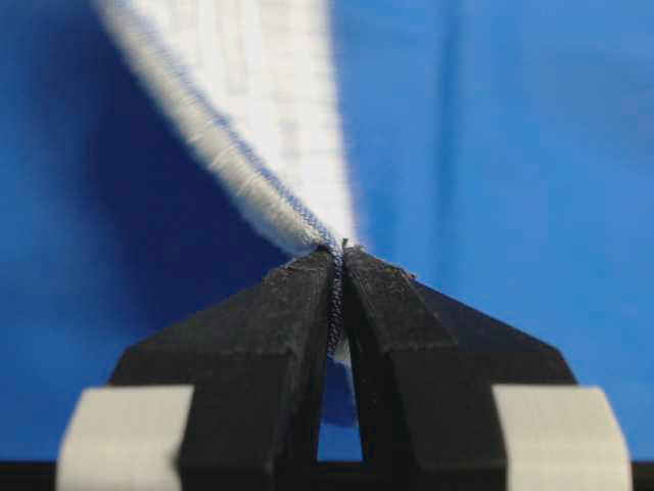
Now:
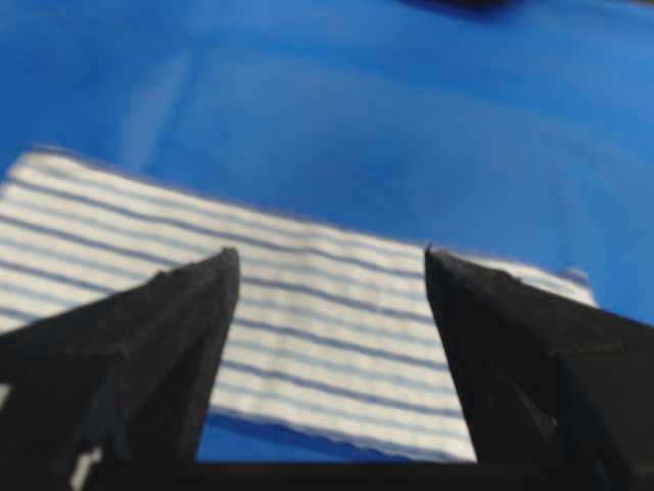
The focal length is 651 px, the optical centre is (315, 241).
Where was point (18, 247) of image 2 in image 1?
out of view
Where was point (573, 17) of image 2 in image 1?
out of view
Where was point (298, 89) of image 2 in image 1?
out of view
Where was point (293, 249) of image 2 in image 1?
out of view
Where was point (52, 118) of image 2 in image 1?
out of view
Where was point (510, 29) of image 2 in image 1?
out of view
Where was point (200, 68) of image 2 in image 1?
out of view
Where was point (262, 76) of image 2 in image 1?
out of view
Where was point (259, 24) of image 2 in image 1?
out of view
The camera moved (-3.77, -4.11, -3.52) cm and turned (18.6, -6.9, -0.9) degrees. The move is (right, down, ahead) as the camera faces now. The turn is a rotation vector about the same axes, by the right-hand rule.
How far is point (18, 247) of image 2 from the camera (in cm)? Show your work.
Same point in image 1: out of view, so can't triangulate
Estimated depth ≈ 38.5 cm
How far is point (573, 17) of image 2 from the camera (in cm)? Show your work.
Same point in image 1: out of view, so can't triangulate
Estimated depth ≈ 57.9 cm
